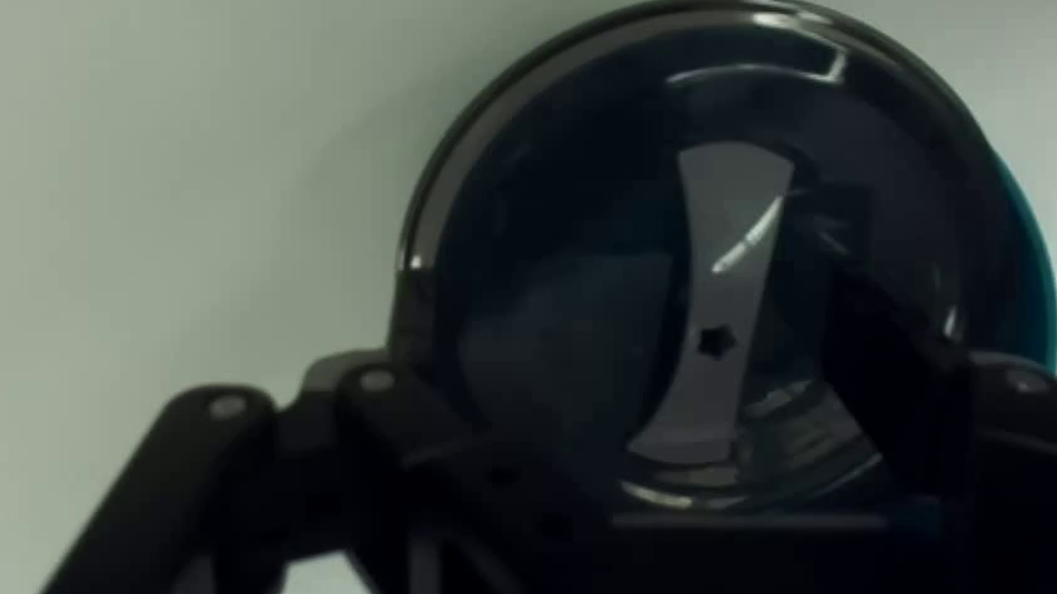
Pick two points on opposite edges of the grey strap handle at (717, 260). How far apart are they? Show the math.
True size ~ 6.4 cm
Edge pixels: (679, 466), (740, 142)
Size in pixels = sqrt((740 - 679)**2 + (466 - 142)**2) = 330 px
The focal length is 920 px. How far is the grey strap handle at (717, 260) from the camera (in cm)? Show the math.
Distance = focal length * true size / size in pixels = 920 * 6.4 / 330 = 17.8 cm
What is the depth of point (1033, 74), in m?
0.18
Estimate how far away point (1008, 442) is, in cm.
9.9
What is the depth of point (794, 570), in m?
0.09
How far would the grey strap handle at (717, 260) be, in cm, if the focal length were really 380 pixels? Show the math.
Distance = focal length * true size / size in pixels = 380 * 6.4 / 330 = 7.4 cm
